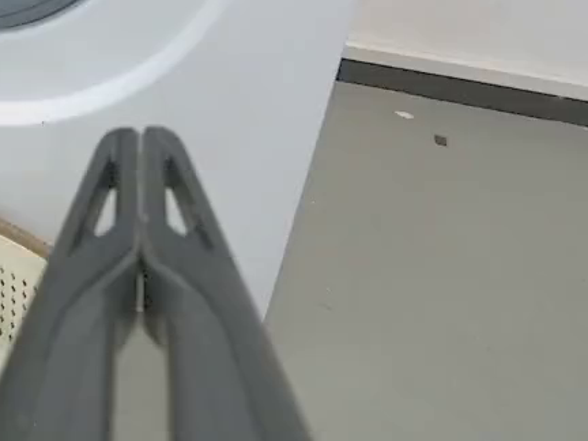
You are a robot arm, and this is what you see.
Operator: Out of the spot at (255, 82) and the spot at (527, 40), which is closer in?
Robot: spot at (255, 82)
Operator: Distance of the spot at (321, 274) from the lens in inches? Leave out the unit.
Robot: 31.6
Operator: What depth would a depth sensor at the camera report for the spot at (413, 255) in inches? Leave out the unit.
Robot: 33.5
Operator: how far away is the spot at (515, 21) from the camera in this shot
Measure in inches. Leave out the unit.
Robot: 38.8
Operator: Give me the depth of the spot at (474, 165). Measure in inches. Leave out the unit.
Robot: 39.0
